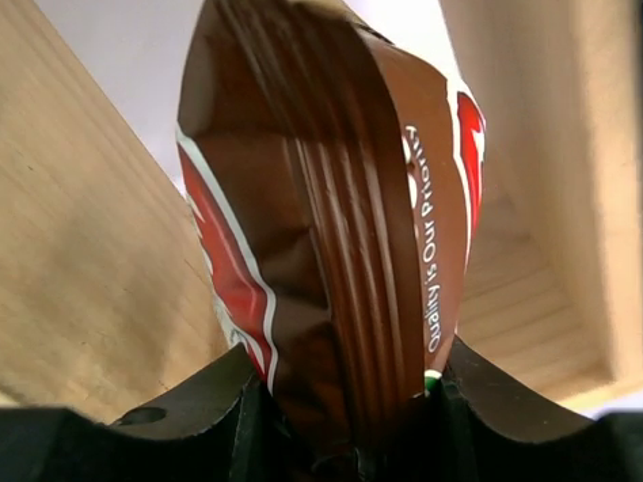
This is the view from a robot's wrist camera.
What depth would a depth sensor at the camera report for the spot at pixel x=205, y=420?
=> 7.4 centimetres
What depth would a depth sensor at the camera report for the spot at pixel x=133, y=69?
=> 36.6 centimetres
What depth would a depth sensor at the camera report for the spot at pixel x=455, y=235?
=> 8.4 centimetres
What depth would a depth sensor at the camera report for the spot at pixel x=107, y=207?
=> 28.5 centimetres
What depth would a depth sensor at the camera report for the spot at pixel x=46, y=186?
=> 24.6 centimetres
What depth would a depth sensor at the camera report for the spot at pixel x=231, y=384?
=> 9.2 centimetres
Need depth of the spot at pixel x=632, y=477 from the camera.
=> 3.0 centimetres
